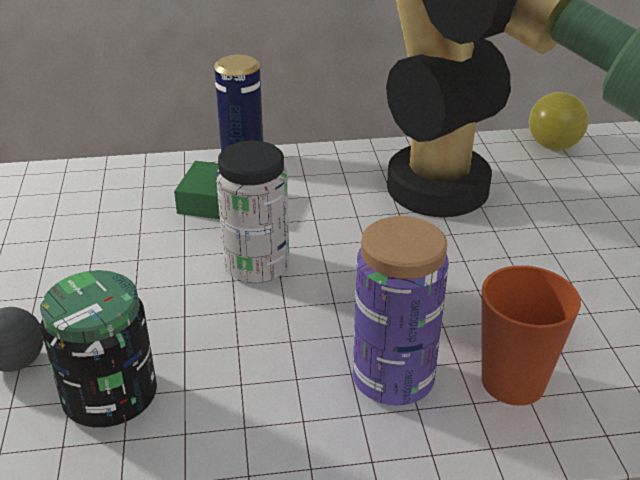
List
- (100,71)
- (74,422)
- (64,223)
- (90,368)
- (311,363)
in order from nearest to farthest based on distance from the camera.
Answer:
(90,368) → (74,422) → (311,363) → (64,223) → (100,71)

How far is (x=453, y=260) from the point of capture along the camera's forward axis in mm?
838

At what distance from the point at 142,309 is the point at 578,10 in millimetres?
430

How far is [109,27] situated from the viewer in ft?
4.086

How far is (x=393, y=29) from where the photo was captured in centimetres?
131.2

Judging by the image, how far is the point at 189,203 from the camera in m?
0.895

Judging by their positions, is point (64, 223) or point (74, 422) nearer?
point (74, 422)

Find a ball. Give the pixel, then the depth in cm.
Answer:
(558, 121), 98.0 cm

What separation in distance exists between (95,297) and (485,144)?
59.9 cm

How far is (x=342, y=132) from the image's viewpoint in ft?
4.630

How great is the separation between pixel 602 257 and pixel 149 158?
0.555 m

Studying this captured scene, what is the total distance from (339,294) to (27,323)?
0.292 meters

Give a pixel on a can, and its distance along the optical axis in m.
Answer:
(238,99), 0.922 m

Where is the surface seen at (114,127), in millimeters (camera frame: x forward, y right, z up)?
(1345, -347, 190)

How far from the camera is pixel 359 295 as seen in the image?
24.66 inches

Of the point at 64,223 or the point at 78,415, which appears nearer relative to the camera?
the point at 78,415

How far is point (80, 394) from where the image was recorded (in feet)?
2.052

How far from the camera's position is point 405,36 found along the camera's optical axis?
848mm

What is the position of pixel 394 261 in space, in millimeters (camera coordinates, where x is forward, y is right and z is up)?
(586, 55, -16)
